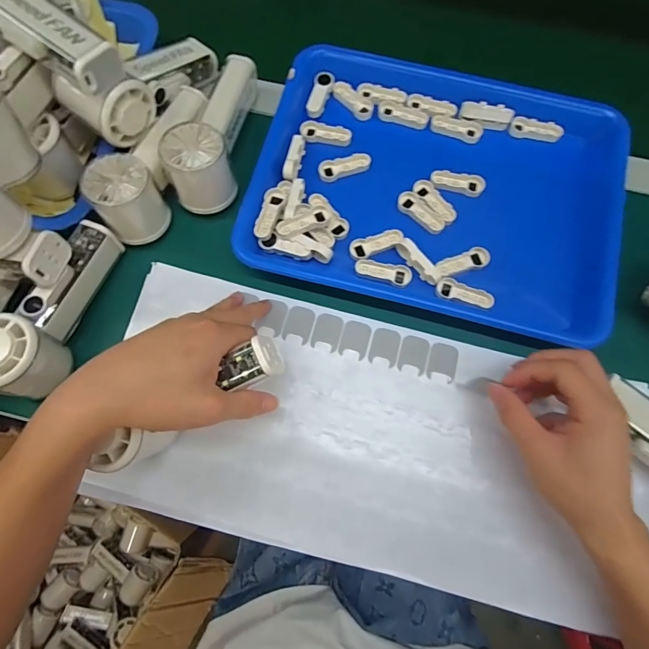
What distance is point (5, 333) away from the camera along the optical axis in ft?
0.983

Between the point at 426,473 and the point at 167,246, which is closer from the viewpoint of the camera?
the point at 426,473

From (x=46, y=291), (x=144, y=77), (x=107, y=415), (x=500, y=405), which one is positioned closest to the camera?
(x=107, y=415)

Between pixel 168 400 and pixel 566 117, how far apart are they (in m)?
0.441

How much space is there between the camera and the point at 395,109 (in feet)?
1.354

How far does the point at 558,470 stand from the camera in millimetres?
256

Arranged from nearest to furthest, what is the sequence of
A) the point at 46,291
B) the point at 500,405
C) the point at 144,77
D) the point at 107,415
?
1. the point at 107,415
2. the point at 500,405
3. the point at 46,291
4. the point at 144,77

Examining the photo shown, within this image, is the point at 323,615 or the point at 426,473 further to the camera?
the point at 323,615

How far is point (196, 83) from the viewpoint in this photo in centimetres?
41.1

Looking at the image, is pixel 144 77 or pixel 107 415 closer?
pixel 107 415

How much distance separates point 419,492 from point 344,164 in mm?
310

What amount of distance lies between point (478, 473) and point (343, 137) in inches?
13.25

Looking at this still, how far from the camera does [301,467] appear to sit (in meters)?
0.324

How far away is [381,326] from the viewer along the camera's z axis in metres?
0.355

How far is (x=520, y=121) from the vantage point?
1.324 feet

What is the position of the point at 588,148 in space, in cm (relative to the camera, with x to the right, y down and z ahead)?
(25.5, -16.8, 38.0)

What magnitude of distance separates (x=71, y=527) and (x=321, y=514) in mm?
876

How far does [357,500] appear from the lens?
318 mm

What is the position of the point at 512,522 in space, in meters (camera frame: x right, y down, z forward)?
(0.149, 0.156, 0.304)

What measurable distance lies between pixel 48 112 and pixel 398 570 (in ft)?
1.561

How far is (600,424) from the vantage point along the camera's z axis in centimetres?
25.3

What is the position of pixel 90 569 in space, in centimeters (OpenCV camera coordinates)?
(-51.4, 54.2, 86.9)

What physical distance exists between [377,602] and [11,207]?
47.0cm
